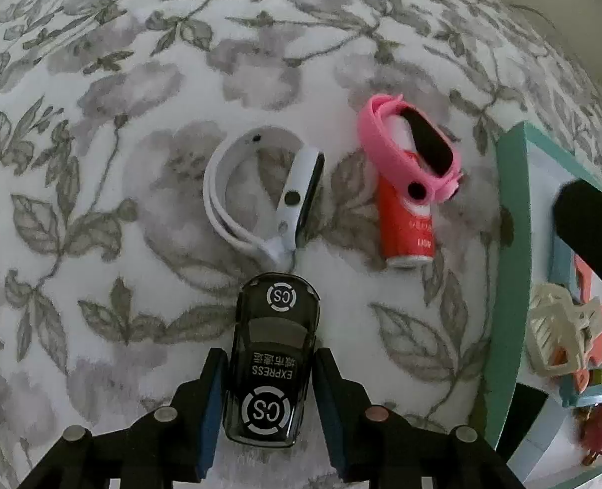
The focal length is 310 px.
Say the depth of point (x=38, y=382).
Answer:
10.5 cm.
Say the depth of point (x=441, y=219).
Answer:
15.2 cm.
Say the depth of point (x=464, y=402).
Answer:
13.4 cm.
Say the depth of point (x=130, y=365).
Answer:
11.7 cm.
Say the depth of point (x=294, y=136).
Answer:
13.1 cm.
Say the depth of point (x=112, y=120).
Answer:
14.0 cm.
